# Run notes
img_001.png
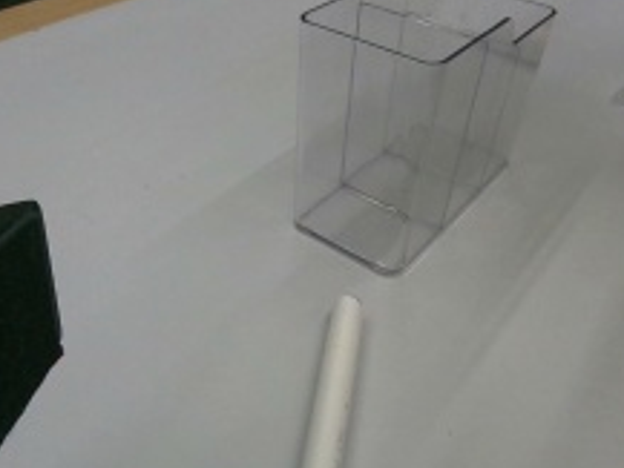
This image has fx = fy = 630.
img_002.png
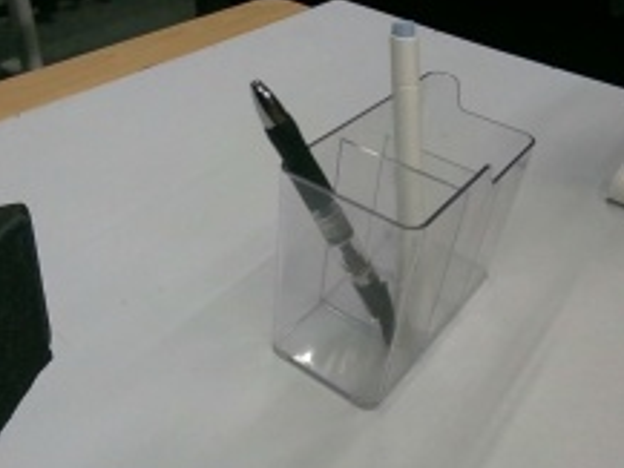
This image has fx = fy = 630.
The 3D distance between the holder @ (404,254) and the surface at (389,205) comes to 0.053 m.
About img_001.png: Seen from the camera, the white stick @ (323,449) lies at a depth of 0.203 m.
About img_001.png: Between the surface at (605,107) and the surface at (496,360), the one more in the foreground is the surface at (496,360).
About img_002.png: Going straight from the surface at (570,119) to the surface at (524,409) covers 0.316 m.
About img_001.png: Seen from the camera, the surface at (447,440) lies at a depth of 0.219 m.
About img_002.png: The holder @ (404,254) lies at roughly 0.223 m from the camera.
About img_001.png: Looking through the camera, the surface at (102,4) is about 0.541 m away.
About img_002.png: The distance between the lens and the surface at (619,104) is 0.547 m.
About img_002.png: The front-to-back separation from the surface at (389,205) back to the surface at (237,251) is 0.082 m.
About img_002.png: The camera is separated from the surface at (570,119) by 0.518 m.
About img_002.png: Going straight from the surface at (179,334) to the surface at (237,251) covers 0.070 m.
